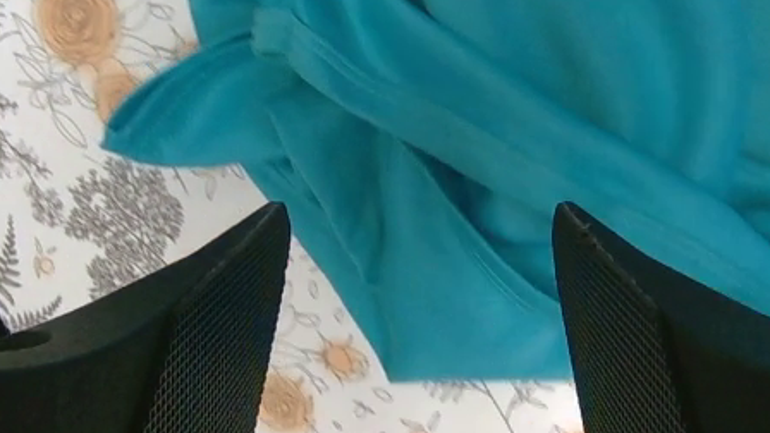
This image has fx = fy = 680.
The estimated depth of the teal cloth near (483, 6) from the camera is 19.5 centimeters.
For the fingers to line up with the teal cloth near (483, 6), the hand should shift 1.8 centimeters to the right.
